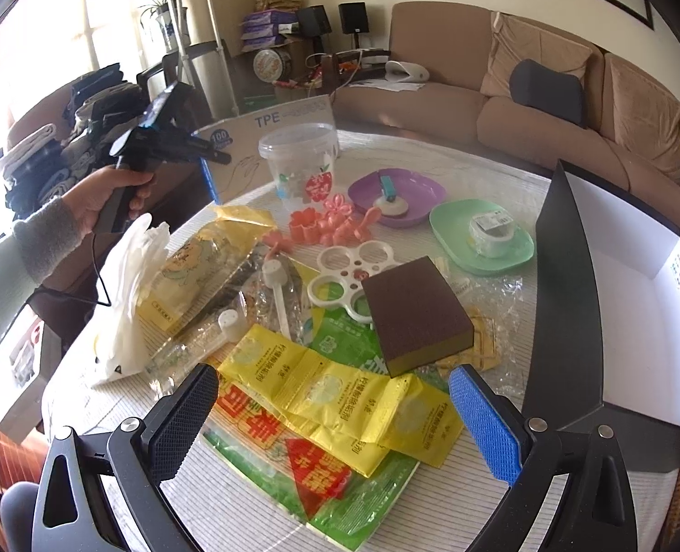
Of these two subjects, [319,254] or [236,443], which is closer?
[236,443]

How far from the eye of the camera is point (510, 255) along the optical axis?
0.956 ft

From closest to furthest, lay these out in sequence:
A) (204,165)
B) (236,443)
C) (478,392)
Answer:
(478,392), (236,443), (204,165)

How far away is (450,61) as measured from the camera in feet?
3.33

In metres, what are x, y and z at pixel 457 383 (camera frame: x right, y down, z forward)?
(0.047, 0.042, 0.099)

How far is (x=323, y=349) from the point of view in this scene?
0.25 m

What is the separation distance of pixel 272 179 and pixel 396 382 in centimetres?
38.4

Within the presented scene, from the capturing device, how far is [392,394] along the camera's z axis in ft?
0.61

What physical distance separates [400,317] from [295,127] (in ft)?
1.06

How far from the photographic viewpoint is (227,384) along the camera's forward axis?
0.22m

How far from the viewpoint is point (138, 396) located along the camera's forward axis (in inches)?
8.89

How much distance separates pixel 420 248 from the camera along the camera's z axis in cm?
33.2

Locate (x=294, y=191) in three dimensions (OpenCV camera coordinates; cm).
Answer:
(-6.3, -11.9, 37.9)

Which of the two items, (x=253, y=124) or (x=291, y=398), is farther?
(x=253, y=124)

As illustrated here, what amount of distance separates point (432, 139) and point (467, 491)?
1.05m

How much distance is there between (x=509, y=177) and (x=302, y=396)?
19.20 inches

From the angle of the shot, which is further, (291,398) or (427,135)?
(427,135)

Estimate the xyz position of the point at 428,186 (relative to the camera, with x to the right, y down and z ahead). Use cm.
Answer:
(13.4, -13.6, 39.6)

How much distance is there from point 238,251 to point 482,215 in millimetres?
310

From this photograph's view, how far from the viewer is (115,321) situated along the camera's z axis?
0.767 ft

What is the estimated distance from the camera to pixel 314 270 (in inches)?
12.29

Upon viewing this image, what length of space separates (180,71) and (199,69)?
0.51 metres

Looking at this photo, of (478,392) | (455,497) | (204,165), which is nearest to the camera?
(478,392)
